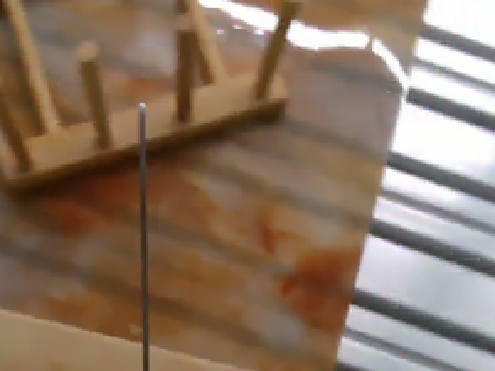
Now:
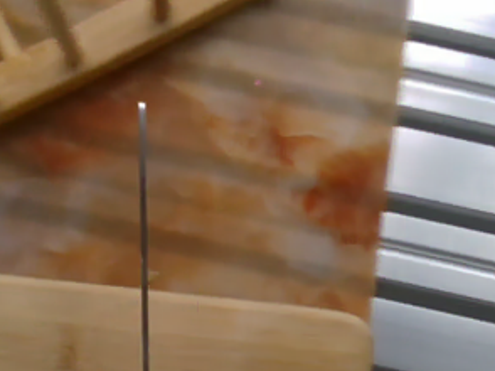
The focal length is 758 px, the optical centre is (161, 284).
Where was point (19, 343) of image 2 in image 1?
out of view
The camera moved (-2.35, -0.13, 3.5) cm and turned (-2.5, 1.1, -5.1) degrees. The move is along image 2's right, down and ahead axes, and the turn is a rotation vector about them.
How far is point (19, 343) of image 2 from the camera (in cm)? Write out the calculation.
In image 1: out of view, so can't triangulate
Estimated depth ≈ 33.5 cm
